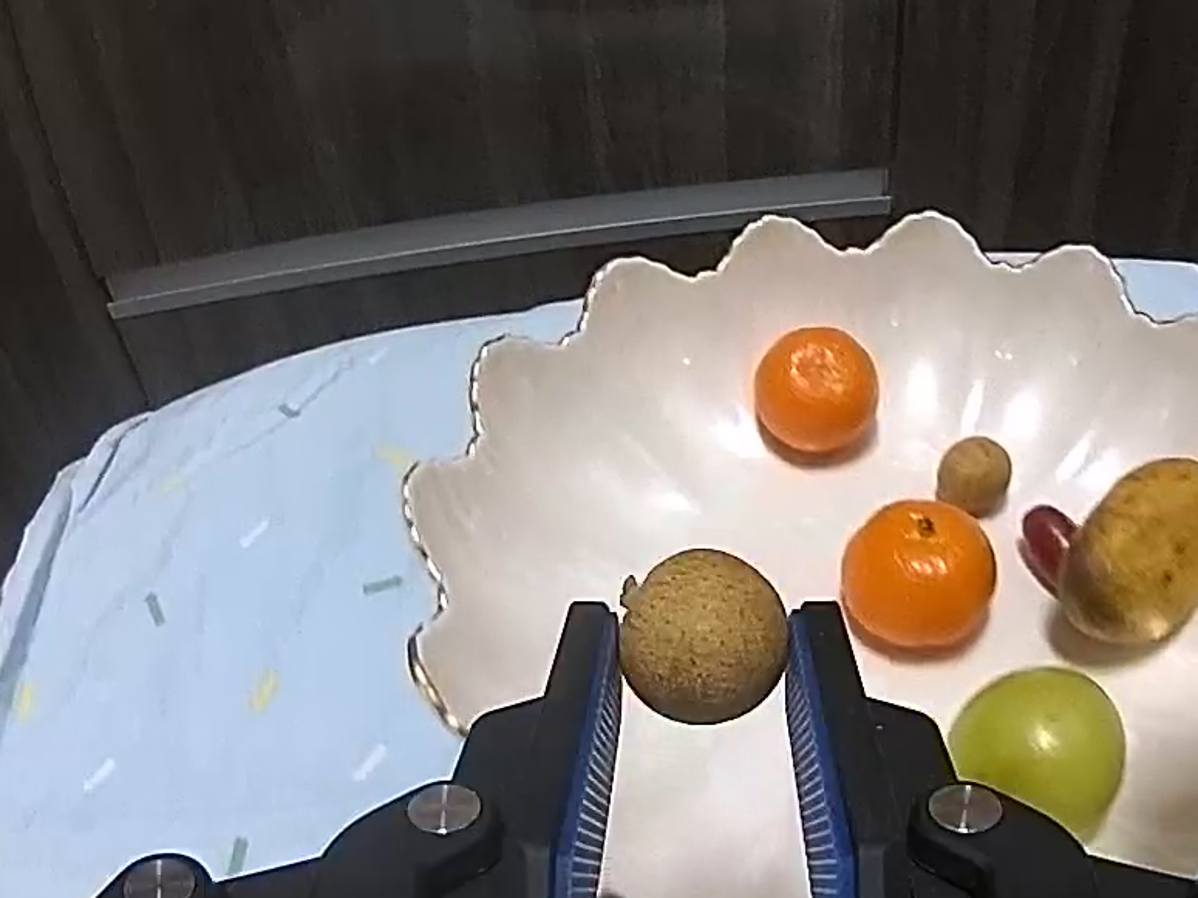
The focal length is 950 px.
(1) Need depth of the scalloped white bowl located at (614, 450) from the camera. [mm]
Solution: 328 mm
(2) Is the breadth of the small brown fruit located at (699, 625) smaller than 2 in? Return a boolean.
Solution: true
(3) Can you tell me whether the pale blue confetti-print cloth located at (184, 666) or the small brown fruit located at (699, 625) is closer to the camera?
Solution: the small brown fruit
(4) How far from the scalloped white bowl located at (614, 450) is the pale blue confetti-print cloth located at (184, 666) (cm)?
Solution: 17.0 cm
